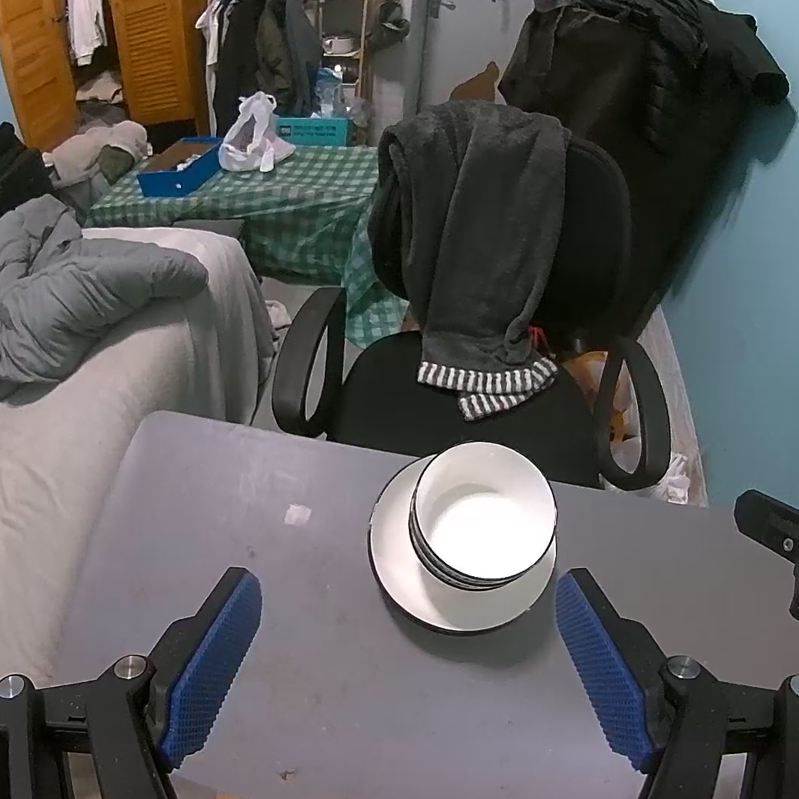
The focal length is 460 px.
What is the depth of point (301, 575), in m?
0.400
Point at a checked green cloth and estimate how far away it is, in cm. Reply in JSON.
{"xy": [306, 212], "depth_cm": 125.8}
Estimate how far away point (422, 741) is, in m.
0.333
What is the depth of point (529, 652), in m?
0.378
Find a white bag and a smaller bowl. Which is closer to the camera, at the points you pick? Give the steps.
White bag: at (252, 145), depth: about 126.1 cm
Smaller bowl: at (482, 511), depth: about 32.6 cm
Comparison: 32.6 < 126.1
Closer: smaller bowl
